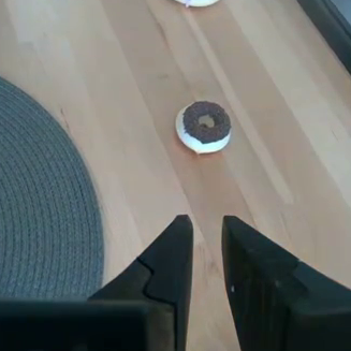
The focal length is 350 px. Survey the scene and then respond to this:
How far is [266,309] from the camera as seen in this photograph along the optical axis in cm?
6.8

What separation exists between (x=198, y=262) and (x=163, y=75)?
186 mm

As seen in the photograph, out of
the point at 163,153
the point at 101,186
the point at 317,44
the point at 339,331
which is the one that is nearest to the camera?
the point at 339,331

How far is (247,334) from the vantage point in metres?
0.080

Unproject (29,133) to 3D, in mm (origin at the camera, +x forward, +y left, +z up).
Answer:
(291, 122, 35)

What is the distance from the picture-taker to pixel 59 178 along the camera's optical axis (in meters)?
0.279

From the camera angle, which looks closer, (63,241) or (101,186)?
(63,241)

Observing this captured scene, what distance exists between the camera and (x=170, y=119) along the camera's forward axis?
327 millimetres

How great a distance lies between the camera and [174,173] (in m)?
0.304

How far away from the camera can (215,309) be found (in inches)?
10.28

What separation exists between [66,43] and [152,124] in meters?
0.121

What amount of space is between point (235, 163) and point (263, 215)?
5.3 cm

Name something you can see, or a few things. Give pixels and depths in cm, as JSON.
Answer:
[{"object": "small brown mini donut", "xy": [204, 125], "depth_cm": 30.9}]

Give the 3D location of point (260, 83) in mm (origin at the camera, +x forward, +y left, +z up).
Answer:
(369, -89, 97)

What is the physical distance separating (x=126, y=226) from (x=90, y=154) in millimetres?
71

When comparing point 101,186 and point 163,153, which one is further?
point 163,153

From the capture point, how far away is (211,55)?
37.3cm

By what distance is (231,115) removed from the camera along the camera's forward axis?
34.3 cm
